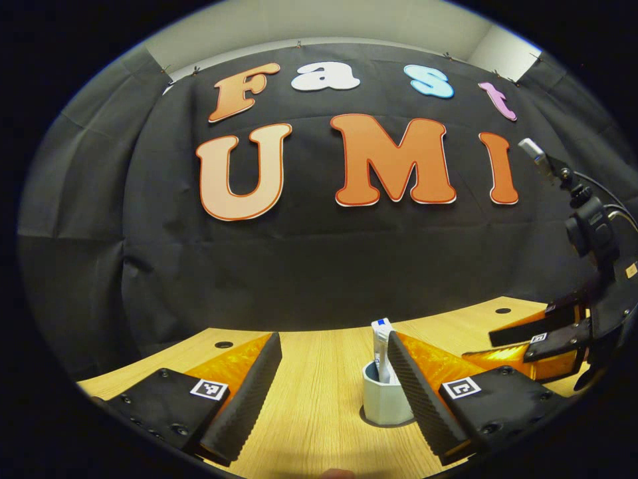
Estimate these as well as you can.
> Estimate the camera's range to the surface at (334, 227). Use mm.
584 millimetres
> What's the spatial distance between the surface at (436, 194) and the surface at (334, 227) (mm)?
333 millimetres
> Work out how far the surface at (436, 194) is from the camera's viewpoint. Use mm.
562 millimetres
